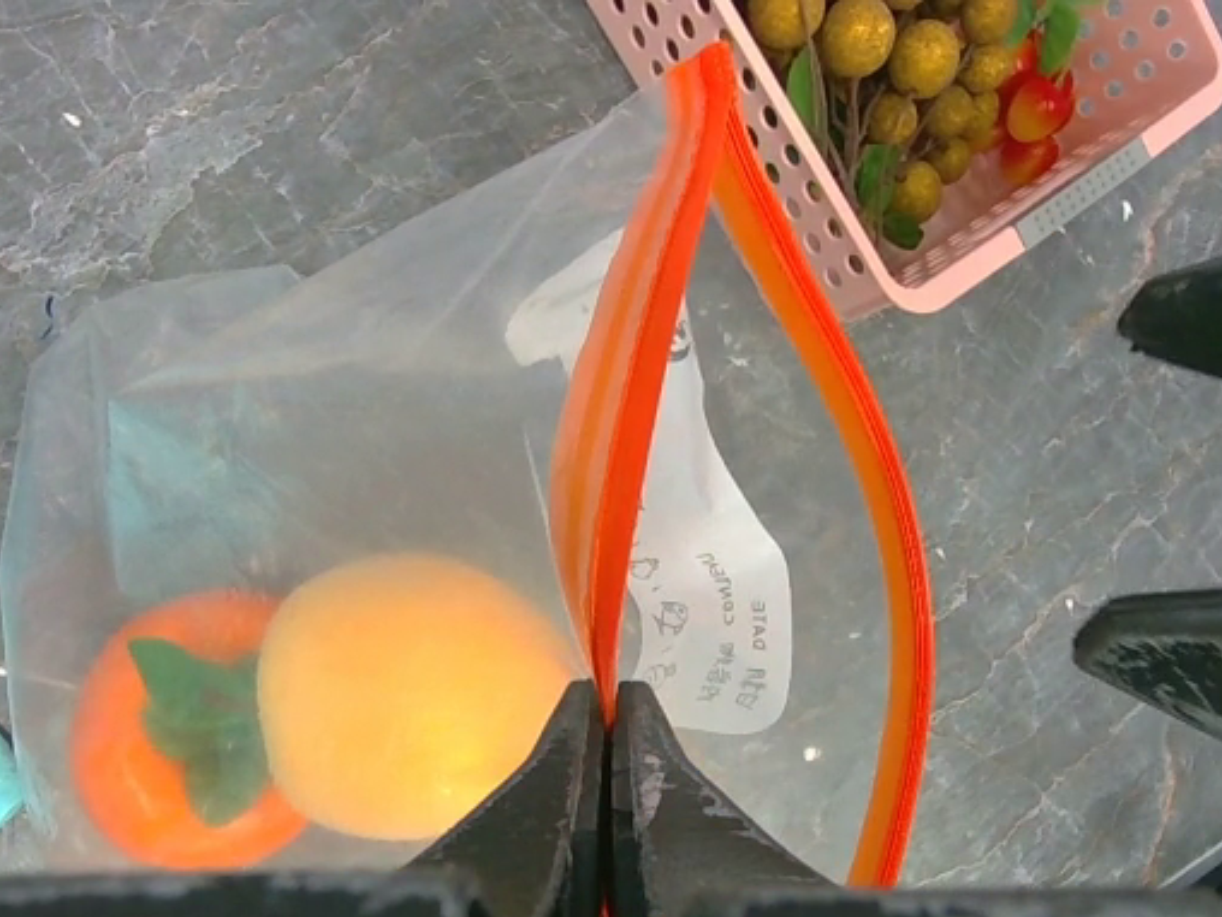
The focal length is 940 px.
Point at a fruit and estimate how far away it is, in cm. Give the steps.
Location: (857, 37)
Edges: (819, 39), (893, 39)
Apparent size = 893 - 819 = 74 px
True size ≈ 2.7 cm
Depth = focal length · true size / apparent size = 940 · 2.7 / 74 = 34.3 cm
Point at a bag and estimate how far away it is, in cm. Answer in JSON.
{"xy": [333, 518], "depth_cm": 31.6}
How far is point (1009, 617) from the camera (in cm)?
44.2
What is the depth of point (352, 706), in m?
0.233
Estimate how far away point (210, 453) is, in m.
0.322
